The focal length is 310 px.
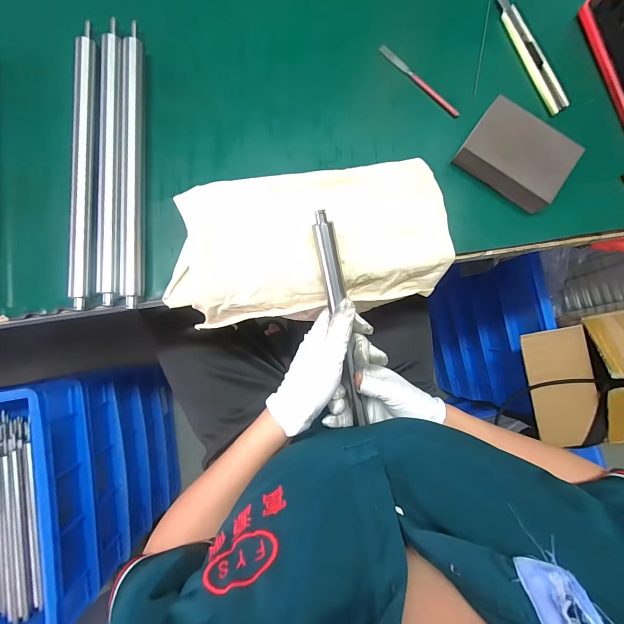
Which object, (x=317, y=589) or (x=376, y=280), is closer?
(x=317, y=589)

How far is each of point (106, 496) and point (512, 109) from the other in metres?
0.90

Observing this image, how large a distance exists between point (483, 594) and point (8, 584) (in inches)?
28.08

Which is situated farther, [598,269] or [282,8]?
[598,269]

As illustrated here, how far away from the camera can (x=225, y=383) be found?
432 millimetres

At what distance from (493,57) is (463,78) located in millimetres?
39

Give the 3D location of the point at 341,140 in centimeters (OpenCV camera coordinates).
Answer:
(3.0, -17.1, 31.5)

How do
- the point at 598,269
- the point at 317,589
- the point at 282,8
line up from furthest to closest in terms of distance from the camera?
the point at 598,269
the point at 282,8
the point at 317,589

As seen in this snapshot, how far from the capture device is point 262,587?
0.589 feet

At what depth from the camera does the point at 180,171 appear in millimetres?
304

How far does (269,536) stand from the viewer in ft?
0.66

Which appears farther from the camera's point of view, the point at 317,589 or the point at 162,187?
the point at 162,187

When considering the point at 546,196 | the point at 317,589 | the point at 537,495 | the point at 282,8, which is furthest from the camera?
the point at 282,8

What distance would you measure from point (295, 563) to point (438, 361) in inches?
34.84

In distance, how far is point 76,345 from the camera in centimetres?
135.9

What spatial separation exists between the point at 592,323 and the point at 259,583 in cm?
56.2

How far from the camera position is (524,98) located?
12.60 inches

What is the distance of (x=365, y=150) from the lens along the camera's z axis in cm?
31.4

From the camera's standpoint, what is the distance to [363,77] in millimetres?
319

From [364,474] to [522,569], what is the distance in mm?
97

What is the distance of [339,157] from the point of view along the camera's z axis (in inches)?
12.27

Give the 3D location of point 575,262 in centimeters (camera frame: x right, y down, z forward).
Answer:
(46.9, -8.9, 55.9)

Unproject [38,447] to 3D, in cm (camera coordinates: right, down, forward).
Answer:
(-43.1, 21.4, 49.4)
